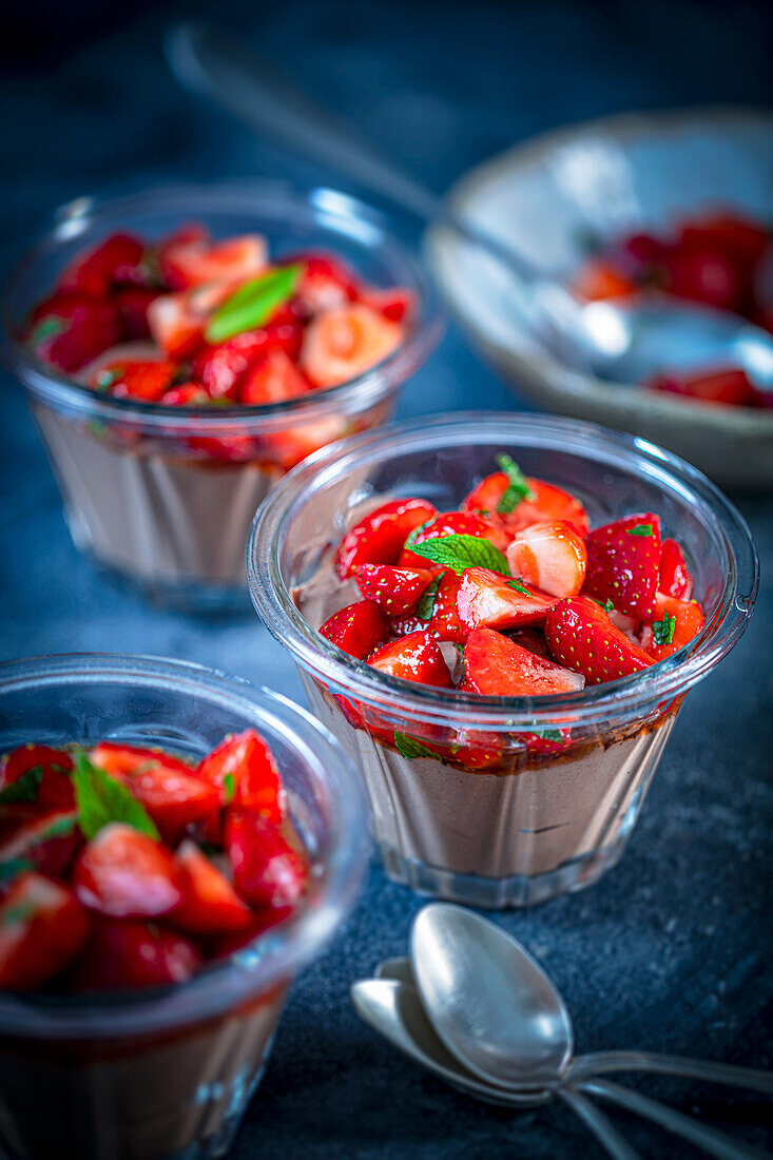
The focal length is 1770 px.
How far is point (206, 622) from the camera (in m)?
0.400
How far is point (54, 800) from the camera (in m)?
0.282
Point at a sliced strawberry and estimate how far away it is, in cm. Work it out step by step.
Position in the image: (134, 958)
Opposite edges: (78, 963), (197, 951)
Apparent span = sqrt((197 - 78)**2 + (963 - 951)**2) = 120 px
Physical span ~ 1.8 cm
Depth = focal length * physical span / apparent span = 1770 * 1.8 / 120 = 26.6 cm
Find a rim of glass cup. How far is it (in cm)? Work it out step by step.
Position in the image: (474, 704)
Opposite edges: (247, 561), (756, 586)
Apparent span = sqrt((756 - 247)**2 + (586 - 561)**2) = 510 px
Physical span ~ 9.2 cm
Depth = focal length * physical span / apparent span = 1770 * 9.2 / 510 = 31.9 cm
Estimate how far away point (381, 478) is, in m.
0.362
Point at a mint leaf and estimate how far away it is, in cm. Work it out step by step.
Position in the image: (462, 553)
Opposite edges: (413, 545), (506, 560)
Apparent span = sqrt((506 - 413)**2 + (560 - 545)**2) = 94 px
Physical span ~ 1.7 cm
Depth = focal length * physical span / apparent span = 1770 * 1.7 / 94 = 32.0 cm
